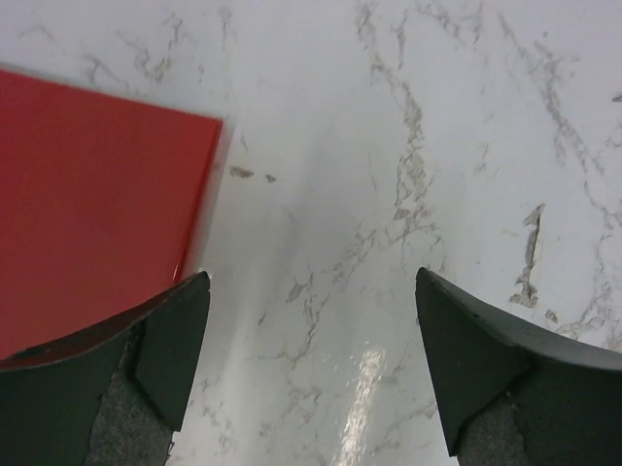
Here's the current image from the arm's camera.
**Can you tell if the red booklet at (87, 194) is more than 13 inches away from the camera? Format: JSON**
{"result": false}

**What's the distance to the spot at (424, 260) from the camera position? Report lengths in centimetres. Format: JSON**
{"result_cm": 21.2}

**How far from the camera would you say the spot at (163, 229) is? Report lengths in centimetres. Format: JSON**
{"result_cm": 17.5}

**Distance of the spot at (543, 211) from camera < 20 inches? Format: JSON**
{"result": true}

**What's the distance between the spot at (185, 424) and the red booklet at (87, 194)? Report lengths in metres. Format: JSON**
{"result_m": 0.118}

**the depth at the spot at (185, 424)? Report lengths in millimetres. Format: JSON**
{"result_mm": 183}

